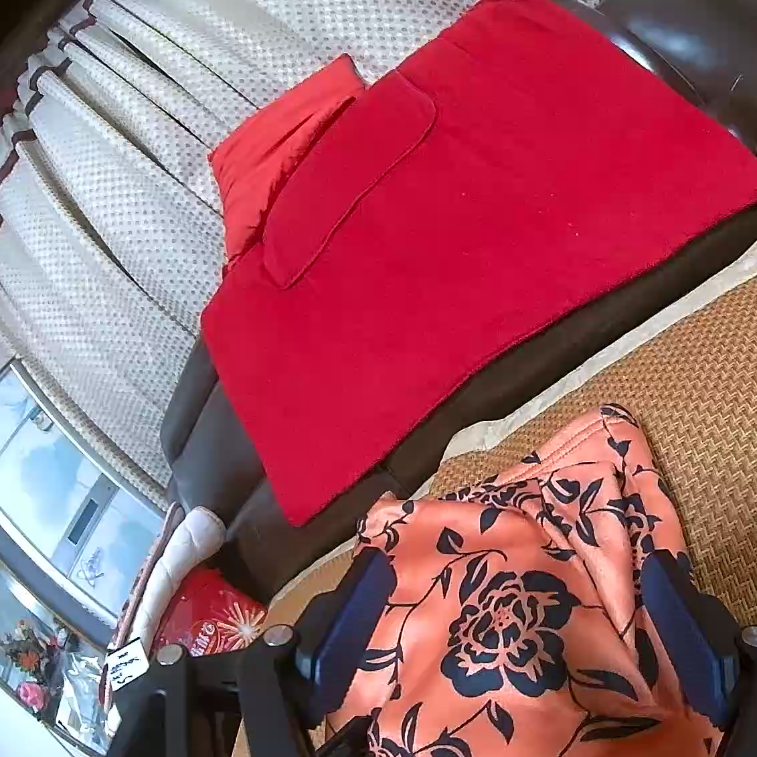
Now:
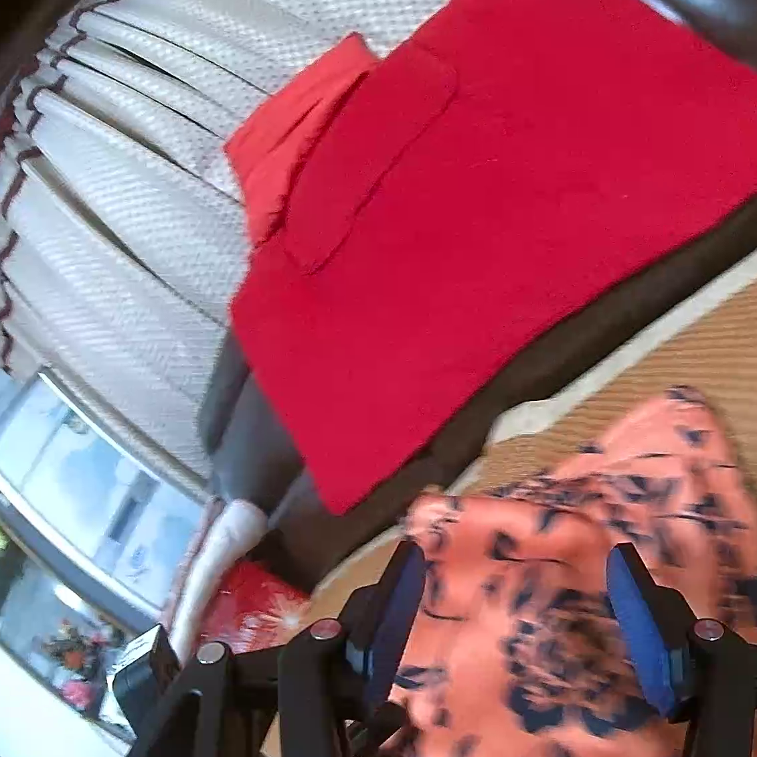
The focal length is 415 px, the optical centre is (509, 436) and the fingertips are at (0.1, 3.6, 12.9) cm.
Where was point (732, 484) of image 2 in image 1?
[649, 485]
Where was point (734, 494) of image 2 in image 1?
[650, 493]
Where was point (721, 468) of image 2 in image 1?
[640, 471]
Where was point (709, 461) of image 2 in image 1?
[630, 466]
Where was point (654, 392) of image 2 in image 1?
[590, 410]
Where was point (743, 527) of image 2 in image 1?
[656, 520]
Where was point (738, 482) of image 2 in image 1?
[654, 484]
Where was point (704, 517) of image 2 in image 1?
[622, 512]
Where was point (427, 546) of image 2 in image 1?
[384, 545]
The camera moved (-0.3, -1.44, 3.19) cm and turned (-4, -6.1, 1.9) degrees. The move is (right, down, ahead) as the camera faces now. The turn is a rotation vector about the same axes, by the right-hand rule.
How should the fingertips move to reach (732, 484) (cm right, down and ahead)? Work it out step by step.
Match in image 1: (649, 485)
Lens distortion: too large to triangulate
Depth ≈ 20.5 cm
Right of the camera ≈ 12.3 cm
Down from the camera ≈ 2.7 cm
Offset = (right, down, depth) - fingertips = (12.3, 2.7, 20.5) - (0.1, 3.6, 12.9) = (12.2, -0.9, 7.6) cm
Between the fingers? no
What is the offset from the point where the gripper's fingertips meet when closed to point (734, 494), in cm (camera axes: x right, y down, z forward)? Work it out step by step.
Match in image 1: (650, 493)
Lens distortion: too large to triangulate
Depth ≈ 20.0 cm
Right of the camera ≈ 12.2 cm
Down from the camera ≈ 3.2 cm
Offset = (right, down, depth) - fingertips = (12.2, 3.2, 20.0) - (0.1, 3.6, 12.9) = (12.1, -0.4, 7.1) cm
Between the fingers? no
